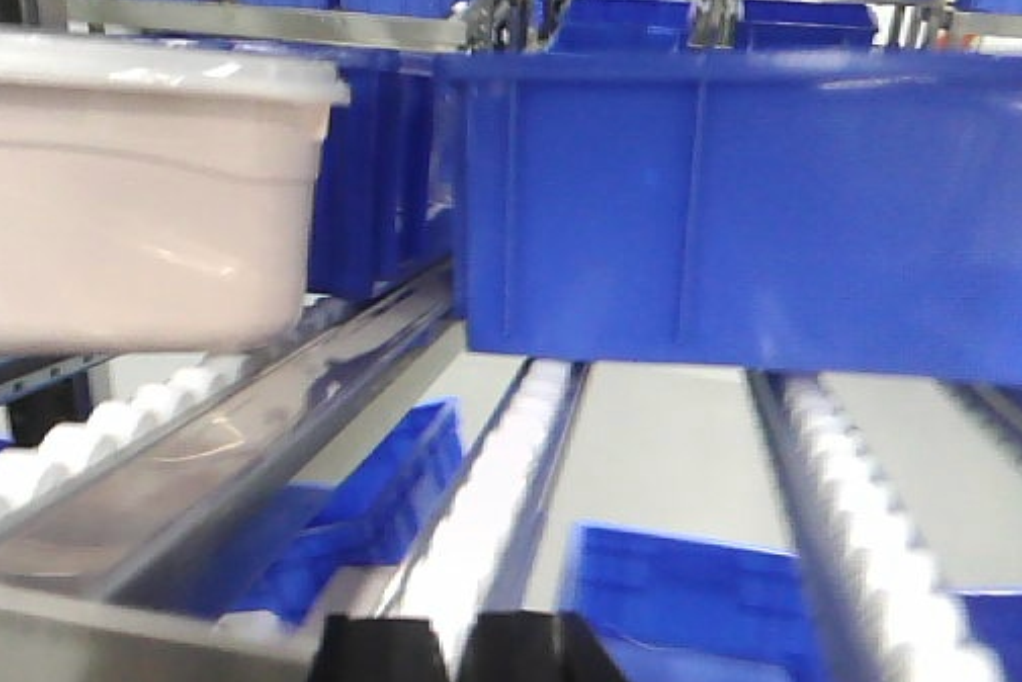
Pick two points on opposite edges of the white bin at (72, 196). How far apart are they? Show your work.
Physical span: about 14.7 cm
Edges: (72, 37), (72, 349)
Span in the image = 349 - 37 = 312 px
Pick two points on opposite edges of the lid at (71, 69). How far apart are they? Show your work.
Physical span: about 2.2 cm
Edges: (70, 88), (74, 38)
Span in the image = sqrt((74 - 70)^2 + (88 - 38)^2) = 50 px
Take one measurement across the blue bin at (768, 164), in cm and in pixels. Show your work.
Physical span: about 16.4 cm
Edges: (762, 366), (772, 55)
Span in the image = sqrt((772 - 762)^2 + (366 - 55)^2) = 311 px
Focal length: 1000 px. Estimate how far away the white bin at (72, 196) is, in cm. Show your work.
Depth = focal length * physical span / span in the image = 1000 * 14.7 / 312 = 47.1 cm
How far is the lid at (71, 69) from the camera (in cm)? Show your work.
Depth = focal length * physical span / span in the image = 1000 * 2.2 / 50 = 44.0 cm
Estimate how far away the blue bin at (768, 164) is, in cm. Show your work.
Depth = focal length * physical span / span in the image = 1000 * 16.4 / 311 = 52.7 cm
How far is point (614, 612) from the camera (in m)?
1.161
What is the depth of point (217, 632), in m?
0.213
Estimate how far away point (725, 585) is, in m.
1.121
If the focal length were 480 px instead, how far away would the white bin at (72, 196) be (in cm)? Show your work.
Depth = focal length * physical span / span in the image = 480 * 14.7 / 312 = 22.6 cm
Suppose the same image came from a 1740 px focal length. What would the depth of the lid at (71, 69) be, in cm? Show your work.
Depth = focal length * physical span / span in the image = 1740 * 2.2 / 50 = 76.6 cm
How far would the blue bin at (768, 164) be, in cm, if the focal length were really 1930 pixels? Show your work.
Depth = focal length * physical span / span in the image = 1930 * 16.4 / 311 = 101.8 cm
